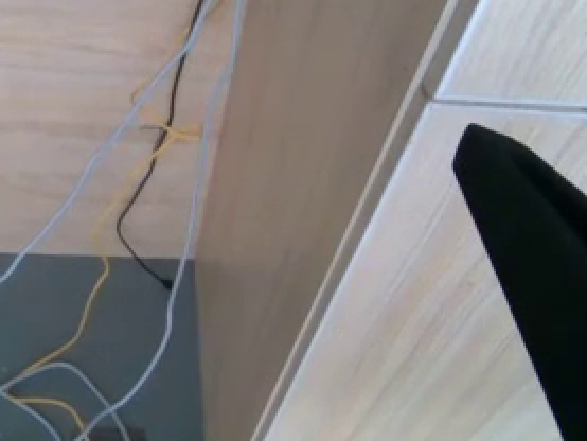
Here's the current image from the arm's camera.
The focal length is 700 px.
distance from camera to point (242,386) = 851 mm.
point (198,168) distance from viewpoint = 1113 mm.
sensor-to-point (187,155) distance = 1088 mm.
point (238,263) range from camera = 899 mm.
